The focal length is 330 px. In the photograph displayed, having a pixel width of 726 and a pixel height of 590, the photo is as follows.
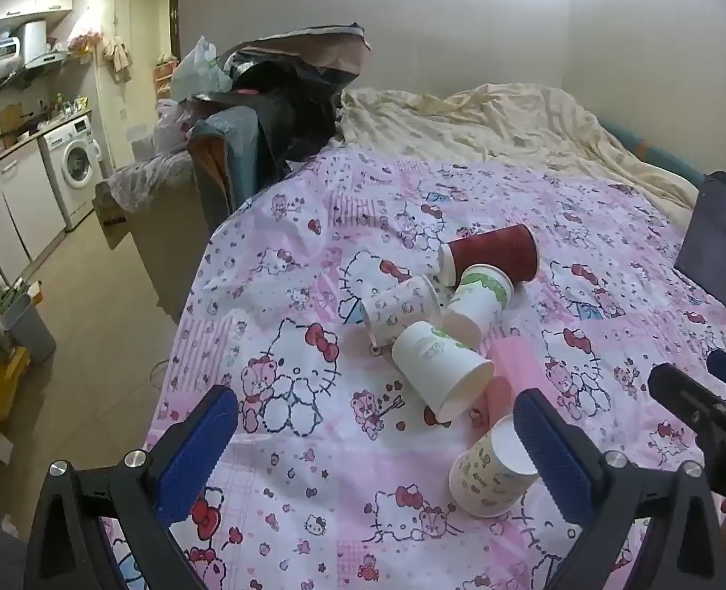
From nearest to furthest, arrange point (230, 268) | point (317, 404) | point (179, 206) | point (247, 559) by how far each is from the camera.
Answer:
point (247, 559) < point (317, 404) < point (230, 268) < point (179, 206)

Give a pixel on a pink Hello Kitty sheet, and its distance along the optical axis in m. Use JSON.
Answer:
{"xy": [320, 485], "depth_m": 0.228}

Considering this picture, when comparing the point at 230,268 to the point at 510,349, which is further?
the point at 230,268

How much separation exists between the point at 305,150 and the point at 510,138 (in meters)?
0.819

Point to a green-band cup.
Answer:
[478,298]

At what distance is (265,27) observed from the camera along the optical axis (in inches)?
43.20

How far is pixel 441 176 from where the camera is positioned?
2.501 ft

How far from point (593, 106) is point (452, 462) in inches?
69.47

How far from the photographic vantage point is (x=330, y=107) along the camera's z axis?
1076 millimetres

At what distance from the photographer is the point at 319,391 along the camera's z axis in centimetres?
30.0

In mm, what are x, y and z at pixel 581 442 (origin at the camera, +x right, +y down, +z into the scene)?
(58, 40, 66)

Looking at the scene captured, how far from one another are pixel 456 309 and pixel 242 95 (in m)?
0.666

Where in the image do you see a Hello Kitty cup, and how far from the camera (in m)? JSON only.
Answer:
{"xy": [399, 309], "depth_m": 0.321}

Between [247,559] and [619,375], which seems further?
[619,375]

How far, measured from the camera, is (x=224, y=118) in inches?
17.39

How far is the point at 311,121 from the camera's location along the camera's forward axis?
1014 millimetres

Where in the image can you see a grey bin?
(30, 322)

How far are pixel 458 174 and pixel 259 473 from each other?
30.84 inches

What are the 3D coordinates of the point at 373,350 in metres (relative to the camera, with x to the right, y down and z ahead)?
(0.011, 0.060, 0.351)

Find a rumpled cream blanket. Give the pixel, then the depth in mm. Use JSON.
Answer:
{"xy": [505, 122], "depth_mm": 1164}

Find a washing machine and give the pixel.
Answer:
[75,169]

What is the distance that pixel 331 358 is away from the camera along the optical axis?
335 millimetres

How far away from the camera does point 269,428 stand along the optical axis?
0.255m
